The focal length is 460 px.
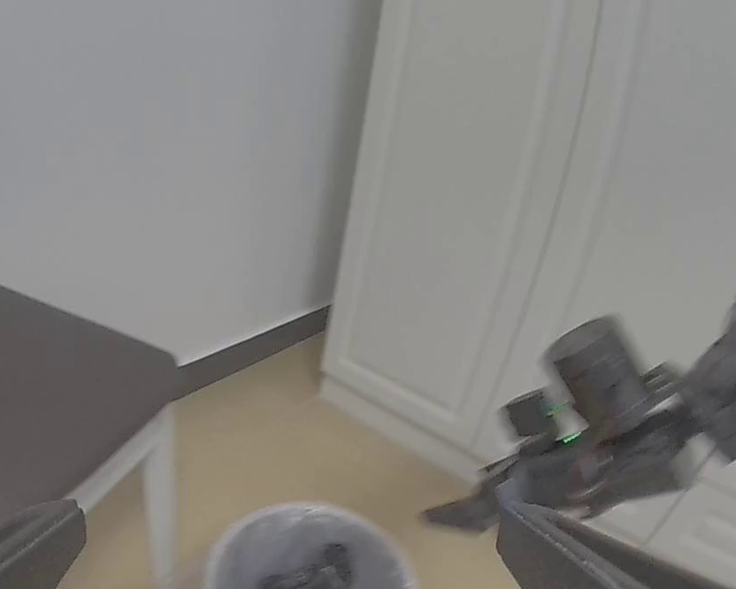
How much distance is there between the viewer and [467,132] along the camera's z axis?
794 mm

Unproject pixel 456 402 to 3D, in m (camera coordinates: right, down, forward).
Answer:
(0.186, 0.222, 0.938)

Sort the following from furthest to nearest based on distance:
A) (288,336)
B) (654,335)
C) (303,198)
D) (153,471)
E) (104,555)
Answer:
1. (288,336)
2. (303,198)
3. (654,335)
4. (104,555)
5. (153,471)

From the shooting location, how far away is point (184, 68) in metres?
0.717

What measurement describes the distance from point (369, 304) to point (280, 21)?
64.0 centimetres

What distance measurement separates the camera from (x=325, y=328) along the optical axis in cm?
150.6

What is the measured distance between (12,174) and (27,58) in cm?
17.1

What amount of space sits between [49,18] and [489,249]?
808 millimetres

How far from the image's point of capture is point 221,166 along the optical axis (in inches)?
34.96

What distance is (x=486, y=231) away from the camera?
0.822 m

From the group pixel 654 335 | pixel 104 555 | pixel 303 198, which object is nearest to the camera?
pixel 104 555

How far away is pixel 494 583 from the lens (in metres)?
0.747

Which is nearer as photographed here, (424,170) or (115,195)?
(115,195)

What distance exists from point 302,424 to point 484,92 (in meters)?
0.803

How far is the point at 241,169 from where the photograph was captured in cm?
93.7

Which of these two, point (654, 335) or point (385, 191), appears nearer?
point (654, 335)

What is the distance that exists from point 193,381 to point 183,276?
0.936ft

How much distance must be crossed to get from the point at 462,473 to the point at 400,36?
2.983ft

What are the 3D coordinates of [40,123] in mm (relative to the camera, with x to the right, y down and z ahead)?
(-471, -254, 535)

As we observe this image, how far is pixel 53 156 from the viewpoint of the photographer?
57.3cm

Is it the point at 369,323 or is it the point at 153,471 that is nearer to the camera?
the point at 153,471

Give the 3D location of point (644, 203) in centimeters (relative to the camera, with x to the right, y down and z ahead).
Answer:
(44.0, -13.8, 67.3)

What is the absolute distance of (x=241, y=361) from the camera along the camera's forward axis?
1182mm
